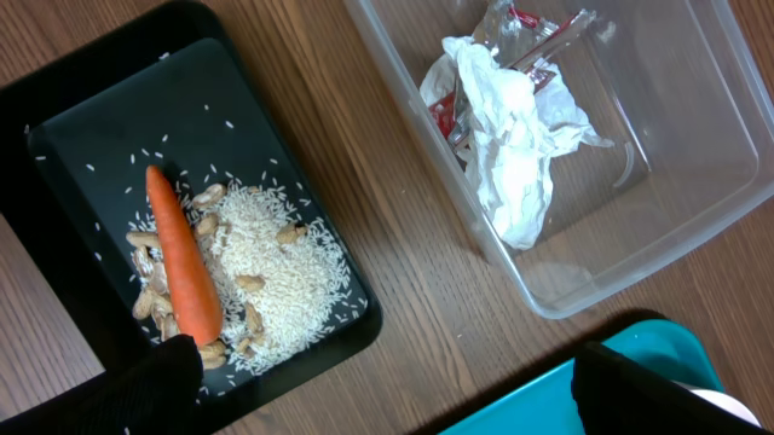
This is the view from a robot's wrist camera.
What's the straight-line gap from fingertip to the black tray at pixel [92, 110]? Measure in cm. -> Approx. 31.6 centimeters.
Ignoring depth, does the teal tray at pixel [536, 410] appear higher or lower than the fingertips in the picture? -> Lower.
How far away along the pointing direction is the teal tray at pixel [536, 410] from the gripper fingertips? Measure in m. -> Approx. 0.155 meters.
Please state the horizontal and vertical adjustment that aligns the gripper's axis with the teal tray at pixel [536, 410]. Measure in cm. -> 12.7 centimeters right and 21.9 centimeters down.
